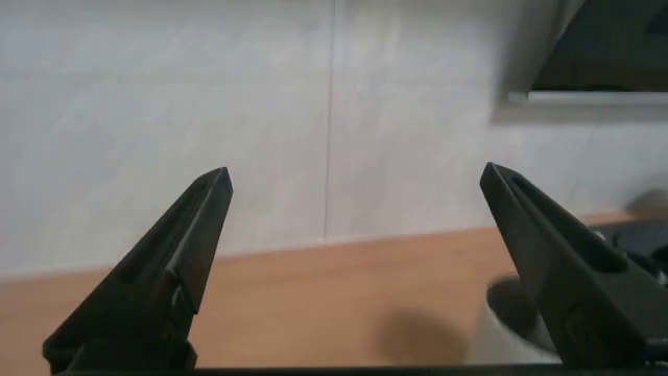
the spot at (586,195) vs the spot at (41,124) nearer camera:
The spot at (41,124)
the spot at (423,251) range from camera:
33.6 inches
the spot at (53,266) depth estimate:
28.0 inches
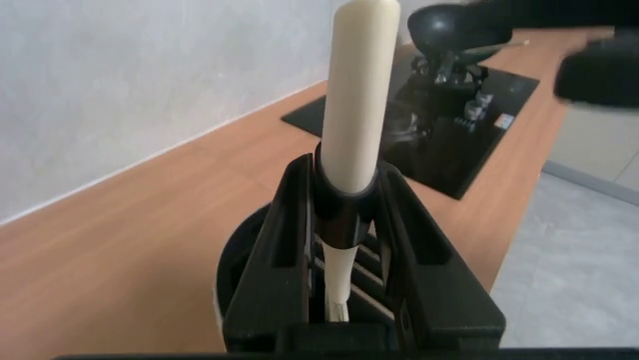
the spot at (172,312) vs the spot at (250,20) nearer camera:
The spot at (172,312)
the spot at (345,148) range from camera:
3.5 inches
the spot at (118,235) depth estimate:
18.4 inches
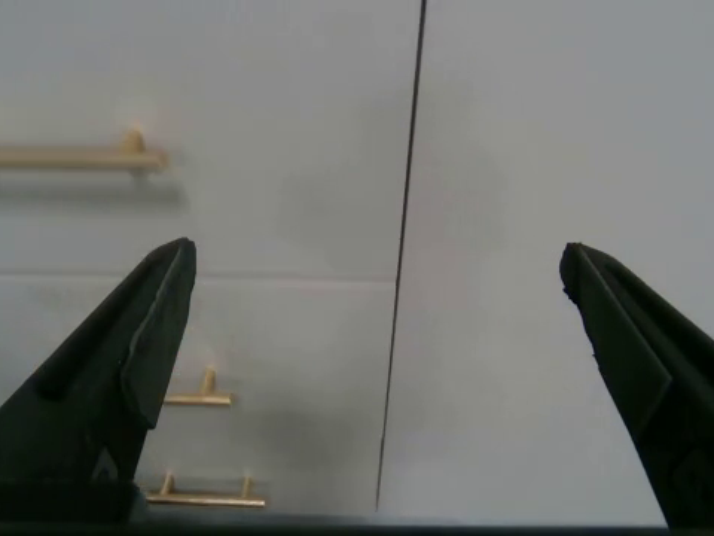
the spot at (264,428) vs the spot at (658,247) nearer camera:
The spot at (658,247)
the spot at (326,343) range from camera:
16.1 inches
the spot at (21,30) depth estimate:
9.0 inches
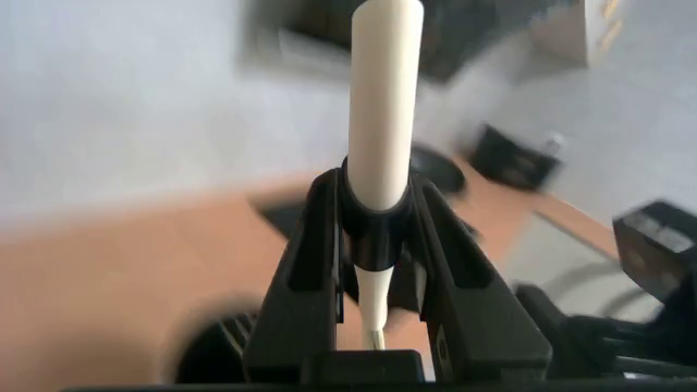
the spot at (303,126) vs the spot at (569,164) nearer camera:
The spot at (303,126)
the spot at (71,53) range from camera:
19.4 inches
the spot at (265,46) depth estimate:
26.2 inches
